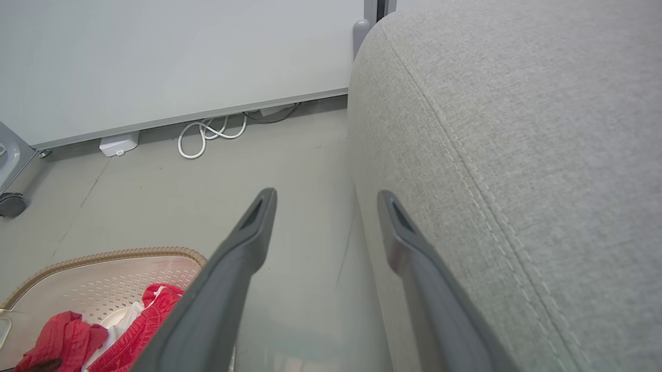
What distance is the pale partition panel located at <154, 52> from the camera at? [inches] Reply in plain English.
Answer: The pale partition panel located at <154, 52> is at a depth of 21.4 inches.
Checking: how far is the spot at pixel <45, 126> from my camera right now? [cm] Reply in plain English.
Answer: Looking through the camera, the spot at pixel <45, 126> is about 62.8 centimeters away.
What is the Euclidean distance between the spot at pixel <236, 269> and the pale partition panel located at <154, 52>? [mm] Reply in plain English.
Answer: As the crow flies, the spot at pixel <236, 269> to the pale partition panel located at <154, 52> is 672 millimeters.
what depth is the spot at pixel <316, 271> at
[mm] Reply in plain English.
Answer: The depth of the spot at pixel <316, 271> is 459 millimeters.
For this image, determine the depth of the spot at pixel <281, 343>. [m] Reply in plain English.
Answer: Measured from the camera, the spot at pixel <281, 343> is 0.392 meters away.
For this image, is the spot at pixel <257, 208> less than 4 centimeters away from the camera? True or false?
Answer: false
